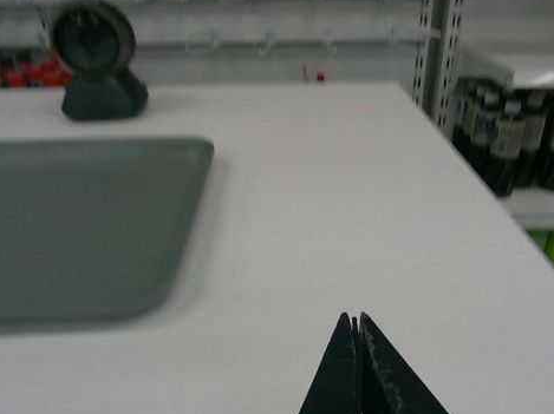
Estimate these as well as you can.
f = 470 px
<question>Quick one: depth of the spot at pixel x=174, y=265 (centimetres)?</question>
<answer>29.6</answer>
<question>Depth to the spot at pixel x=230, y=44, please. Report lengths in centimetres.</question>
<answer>120.3</answer>
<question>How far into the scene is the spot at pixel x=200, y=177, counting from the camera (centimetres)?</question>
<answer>42.8</answer>
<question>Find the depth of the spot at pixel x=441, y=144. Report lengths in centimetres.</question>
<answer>50.4</answer>
